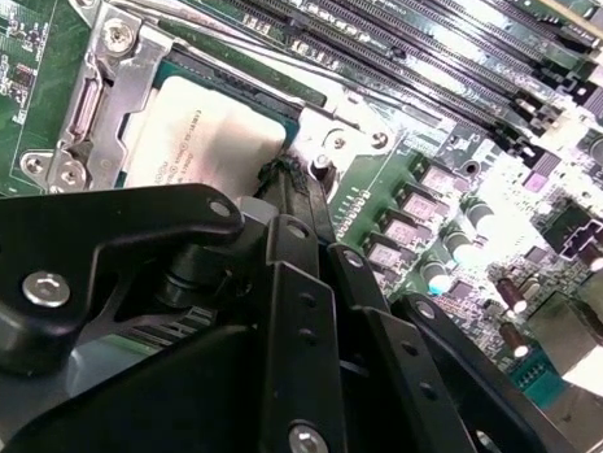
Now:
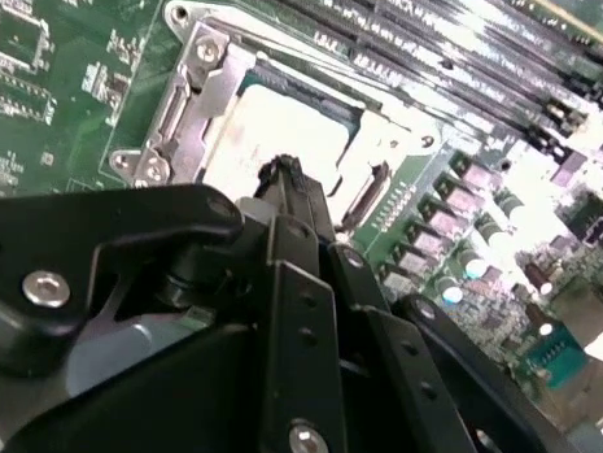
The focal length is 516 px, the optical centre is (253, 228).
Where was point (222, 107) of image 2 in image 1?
[138, 101]
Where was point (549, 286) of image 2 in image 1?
[523, 304]
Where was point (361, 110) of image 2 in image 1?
[300, 106]
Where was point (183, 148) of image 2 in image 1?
[99, 149]
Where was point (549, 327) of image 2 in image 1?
[524, 350]
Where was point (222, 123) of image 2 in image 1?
[141, 121]
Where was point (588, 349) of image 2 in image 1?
[567, 375]
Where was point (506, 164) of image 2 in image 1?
[472, 166]
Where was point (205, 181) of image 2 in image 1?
[127, 186]
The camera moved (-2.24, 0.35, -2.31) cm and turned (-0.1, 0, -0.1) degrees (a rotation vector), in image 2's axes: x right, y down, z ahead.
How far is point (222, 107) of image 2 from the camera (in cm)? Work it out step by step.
In image 1: (138, 101)
Lens distortion: small
Corrected for the turn = (138, 101) rotated by (0.1, 0, 0.1) degrees = (138, 100)
Parallax in x = 138 - 222 = -84 px
Pixels from centre = 138 - 253 = -115 px
Depth = (focal length × move right - pixels from centre × move ahead) / parallax = (516 × (-2.24) - (-115) × (-2.31)) / (-84) = (-1155.84 - 265.65) / (-84) = -1421.49 / (-84) = 16.9 cm
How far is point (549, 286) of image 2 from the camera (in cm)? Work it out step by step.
In image 1: (523, 304)
Lens distortion: small
Corrected for the turn = (523, 304) rotated by (0.1, 0, 0.1) degrees = (523, 304)
Parallax in x = 523 - 549 = -26 px
Pixels from centre = 523 - 253 = 270 px
Depth = (focal length × move right - pixels from centre × move ahead) / parallax = (516 × (-2.24) - 270 × (-2.31)) / (-26) = (-1155.84 - (-623.7)) / (-26) = -532.14 / (-26) = 20.5 cm
